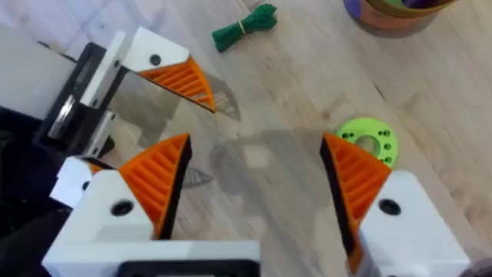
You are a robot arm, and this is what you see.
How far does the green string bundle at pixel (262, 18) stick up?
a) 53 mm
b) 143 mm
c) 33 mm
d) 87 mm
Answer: c
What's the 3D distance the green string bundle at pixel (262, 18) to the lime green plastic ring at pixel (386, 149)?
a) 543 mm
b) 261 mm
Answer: b
